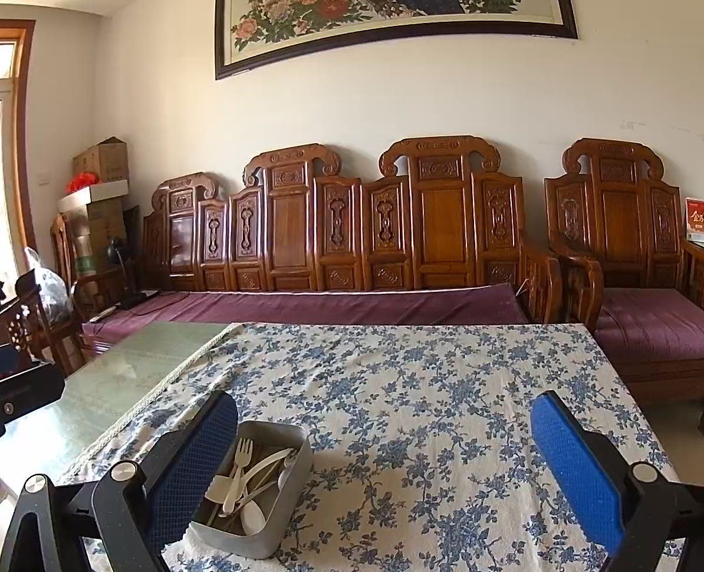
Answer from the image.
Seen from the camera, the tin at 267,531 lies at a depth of 1 ft.
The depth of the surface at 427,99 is 5 ft.
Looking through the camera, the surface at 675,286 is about 4 ft away.
